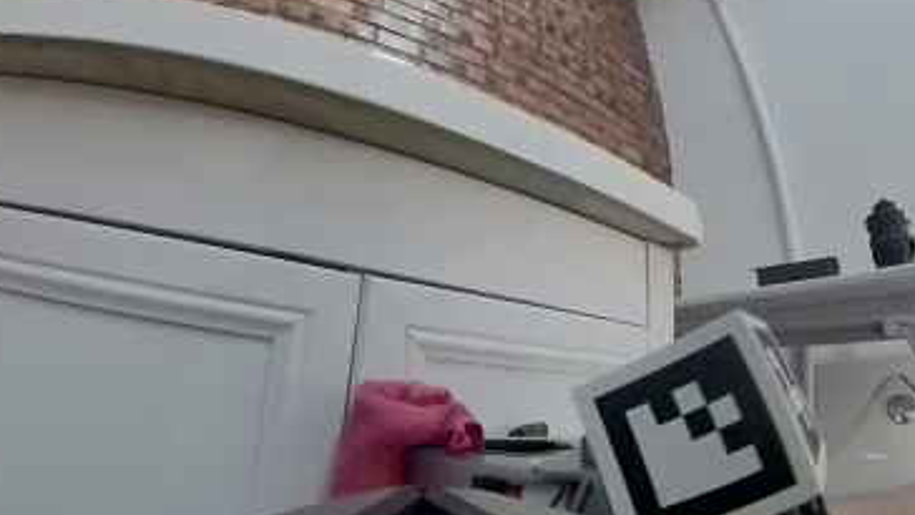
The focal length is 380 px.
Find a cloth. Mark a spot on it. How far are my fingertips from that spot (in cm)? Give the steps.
Where the fingertips would meet: at (435, 474), depth ≈ 11.0 cm
Cloth: at (395, 418), depth ≈ 21.0 cm
Forward = object depth - fingertip depth = 21.0 - 11.0 = 10.0 cm
Right of the fingertips ≈ -1.6 cm
Down from the fingertips ≈ 1.4 cm
Distance = √(forward² + right² + down²) = √(10.0² + (-1.6)² + 1.4²) = 10.2 cm
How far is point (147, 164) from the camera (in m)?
0.21
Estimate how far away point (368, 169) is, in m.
0.27
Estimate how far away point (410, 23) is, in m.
0.89
